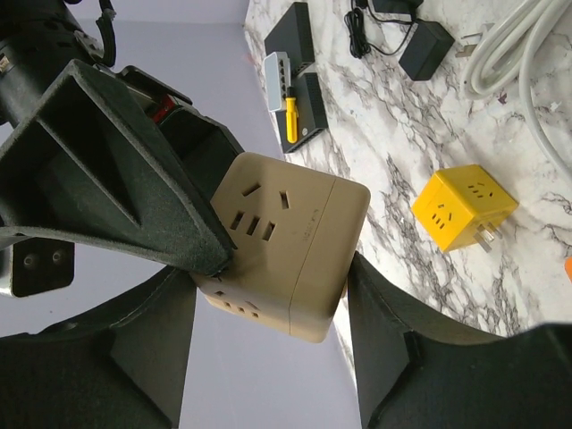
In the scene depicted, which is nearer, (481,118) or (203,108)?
(481,118)

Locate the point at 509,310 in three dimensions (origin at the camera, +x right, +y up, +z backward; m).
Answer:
(0.224, -0.093, -0.351)

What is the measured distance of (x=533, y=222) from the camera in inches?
12.38

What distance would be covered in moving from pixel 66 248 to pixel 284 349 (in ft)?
1.753

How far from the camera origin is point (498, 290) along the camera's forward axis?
14.14 inches

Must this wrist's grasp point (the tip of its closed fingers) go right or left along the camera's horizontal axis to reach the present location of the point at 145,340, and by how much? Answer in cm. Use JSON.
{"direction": "left", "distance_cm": 3.0}

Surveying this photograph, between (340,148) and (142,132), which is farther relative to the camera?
(340,148)

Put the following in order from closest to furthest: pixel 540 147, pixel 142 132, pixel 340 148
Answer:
pixel 142 132 → pixel 540 147 → pixel 340 148

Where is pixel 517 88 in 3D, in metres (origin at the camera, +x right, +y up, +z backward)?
(0.202, 0.115, -0.307)

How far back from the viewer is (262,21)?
2.574 ft

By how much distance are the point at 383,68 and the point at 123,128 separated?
421mm

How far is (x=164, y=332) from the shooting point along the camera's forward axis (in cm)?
10.2

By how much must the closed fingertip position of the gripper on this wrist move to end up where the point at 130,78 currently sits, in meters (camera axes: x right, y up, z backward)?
(-0.062, 0.080, -0.002)

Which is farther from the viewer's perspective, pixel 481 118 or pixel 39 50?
pixel 481 118

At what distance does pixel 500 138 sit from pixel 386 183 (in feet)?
0.583

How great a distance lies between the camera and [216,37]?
0.889 metres

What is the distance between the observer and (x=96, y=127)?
127 mm

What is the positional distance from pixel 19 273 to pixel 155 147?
0.145 metres

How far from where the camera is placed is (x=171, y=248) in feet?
0.398

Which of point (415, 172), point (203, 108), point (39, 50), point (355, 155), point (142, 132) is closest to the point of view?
point (142, 132)

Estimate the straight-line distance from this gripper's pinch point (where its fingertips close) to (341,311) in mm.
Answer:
571

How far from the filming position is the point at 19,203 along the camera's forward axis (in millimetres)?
130

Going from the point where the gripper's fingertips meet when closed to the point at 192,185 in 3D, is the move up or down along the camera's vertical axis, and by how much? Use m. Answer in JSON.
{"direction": "up", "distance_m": 0.030}

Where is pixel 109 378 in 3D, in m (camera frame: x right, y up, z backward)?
(-0.037, -0.033, -0.071)

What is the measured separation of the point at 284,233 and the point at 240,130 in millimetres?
729

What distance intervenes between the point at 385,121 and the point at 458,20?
0.485 feet

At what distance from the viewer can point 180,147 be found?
0.194 m
